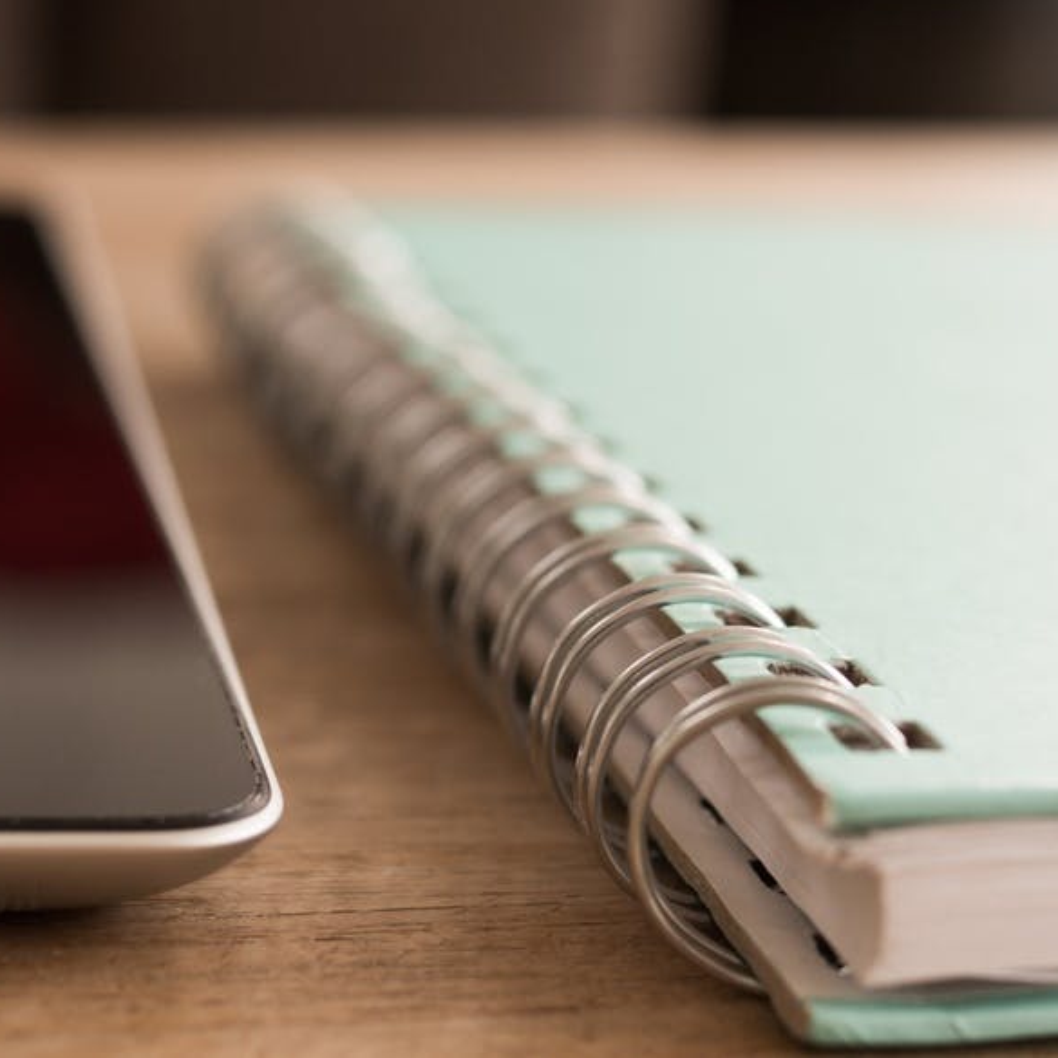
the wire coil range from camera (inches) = 16.0
